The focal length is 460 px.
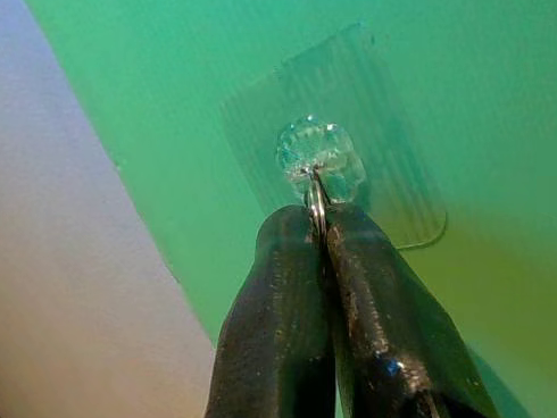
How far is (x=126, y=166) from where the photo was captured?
0.580 ft

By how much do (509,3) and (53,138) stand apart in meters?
0.193

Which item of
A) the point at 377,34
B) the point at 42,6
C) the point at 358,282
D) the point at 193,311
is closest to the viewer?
the point at 358,282

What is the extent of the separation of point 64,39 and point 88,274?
14.2 cm

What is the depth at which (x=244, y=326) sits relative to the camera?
0.065 meters

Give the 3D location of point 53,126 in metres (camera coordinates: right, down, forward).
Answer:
(-0.100, -0.037, 0.203)

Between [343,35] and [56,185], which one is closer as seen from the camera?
[343,35]

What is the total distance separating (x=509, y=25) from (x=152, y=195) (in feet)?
0.438

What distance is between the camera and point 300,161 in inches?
4.74

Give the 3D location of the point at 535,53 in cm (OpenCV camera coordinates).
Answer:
(4.7, -2.8, 8.1)

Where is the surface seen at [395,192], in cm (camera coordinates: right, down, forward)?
(2.8, -0.4, 10.9)

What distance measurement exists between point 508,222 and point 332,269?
41 millimetres

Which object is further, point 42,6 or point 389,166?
point 42,6

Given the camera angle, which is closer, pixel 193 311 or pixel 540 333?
pixel 540 333

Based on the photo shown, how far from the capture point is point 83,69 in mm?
163

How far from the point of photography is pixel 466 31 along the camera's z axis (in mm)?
86

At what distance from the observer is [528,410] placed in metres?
0.117

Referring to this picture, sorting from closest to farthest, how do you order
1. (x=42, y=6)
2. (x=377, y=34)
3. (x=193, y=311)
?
1. (x=377, y=34)
2. (x=42, y=6)
3. (x=193, y=311)

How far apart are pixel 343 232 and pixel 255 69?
0.169 ft

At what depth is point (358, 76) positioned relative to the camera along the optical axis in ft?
0.334

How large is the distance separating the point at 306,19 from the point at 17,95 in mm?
166

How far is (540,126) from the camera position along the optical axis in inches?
3.40

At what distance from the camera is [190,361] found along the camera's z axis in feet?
0.785
